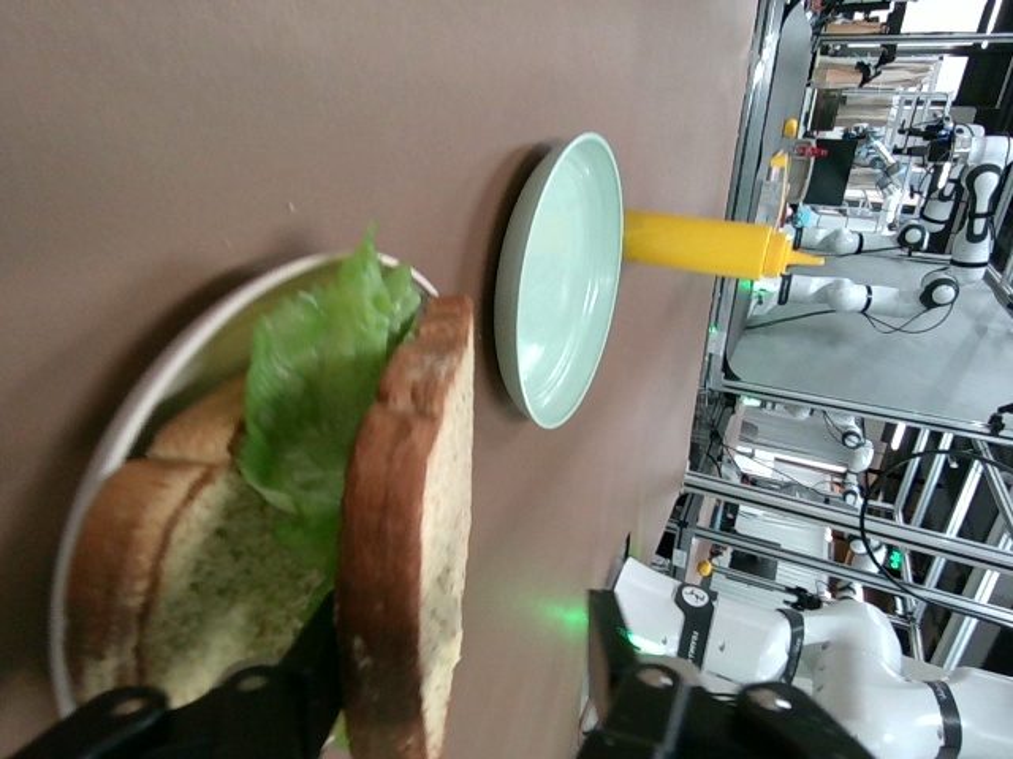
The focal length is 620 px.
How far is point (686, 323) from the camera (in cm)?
113.9
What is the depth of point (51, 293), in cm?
15.2
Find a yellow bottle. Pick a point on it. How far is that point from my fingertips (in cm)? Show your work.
Where the fingertips would meet: pixel (472, 617), depth ≈ 16.4 cm
Yellow bottle: pixel (725, 249), depth ≈ 53.1 cm
Forward = object depth - fingertip depth = 53.1 - 16.4 = 36.7 cm
Right of the fingertips ≈ 19.6 cm
Down from the fingertips ≈ -18.1 cm
Straight-line distance = √(forward² + right² + down²) = √(36.7² + 19.6² + (-18.1)²) = 45.4 cm
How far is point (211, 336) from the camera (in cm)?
17.6
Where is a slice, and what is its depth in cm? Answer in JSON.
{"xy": [405, 509], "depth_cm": 11.4}
